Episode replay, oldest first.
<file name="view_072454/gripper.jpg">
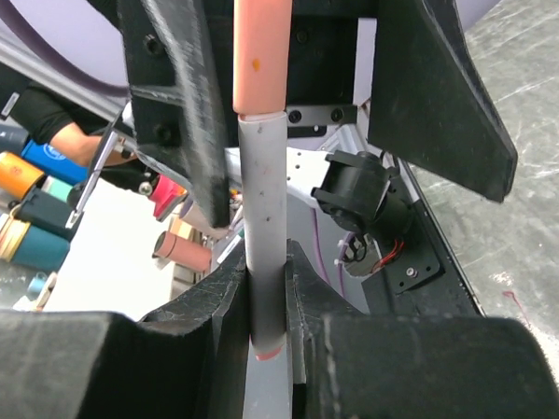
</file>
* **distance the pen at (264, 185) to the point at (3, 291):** 2649 mm
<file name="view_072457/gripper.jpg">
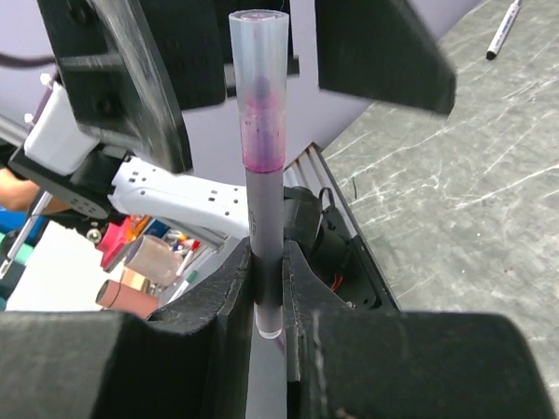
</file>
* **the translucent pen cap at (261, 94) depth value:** 85 mm
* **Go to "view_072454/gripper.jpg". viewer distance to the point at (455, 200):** 465 mm
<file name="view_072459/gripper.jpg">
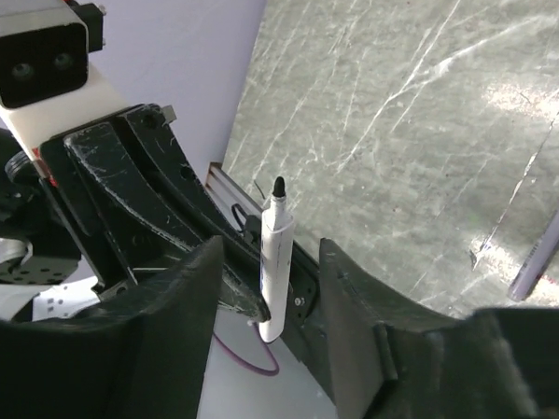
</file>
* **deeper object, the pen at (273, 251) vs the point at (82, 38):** the point at (82, 38)
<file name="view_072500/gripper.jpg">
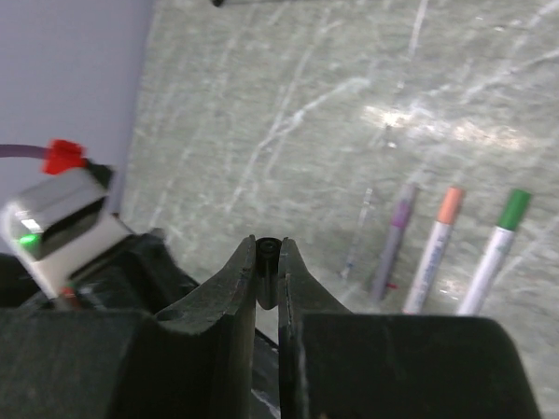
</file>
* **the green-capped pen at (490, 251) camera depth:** 275 mm
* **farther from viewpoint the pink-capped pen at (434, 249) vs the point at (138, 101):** the point at (138, 101)
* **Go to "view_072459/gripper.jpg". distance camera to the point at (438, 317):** 72 mm
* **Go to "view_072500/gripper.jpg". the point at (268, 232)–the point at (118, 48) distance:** 462 mm
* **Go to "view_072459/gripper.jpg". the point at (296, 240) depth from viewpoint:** 519 mm
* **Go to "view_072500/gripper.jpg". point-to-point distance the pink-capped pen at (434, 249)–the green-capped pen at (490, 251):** 43 mm
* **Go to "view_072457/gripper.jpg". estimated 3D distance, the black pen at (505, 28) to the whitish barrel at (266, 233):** 580 mm
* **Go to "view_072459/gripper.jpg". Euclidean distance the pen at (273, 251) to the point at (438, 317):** 77 mm
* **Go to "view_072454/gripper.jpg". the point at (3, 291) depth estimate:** 2141 mm
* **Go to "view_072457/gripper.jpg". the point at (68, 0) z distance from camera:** 117 mm
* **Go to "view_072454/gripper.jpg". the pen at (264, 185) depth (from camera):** 95 mm
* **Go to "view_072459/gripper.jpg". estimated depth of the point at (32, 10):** 149 mm
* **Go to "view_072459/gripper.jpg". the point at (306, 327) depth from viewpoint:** 483 mm
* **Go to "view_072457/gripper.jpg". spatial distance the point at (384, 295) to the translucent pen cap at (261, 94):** 405 mm
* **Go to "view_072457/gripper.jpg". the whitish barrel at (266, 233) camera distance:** 114 mm
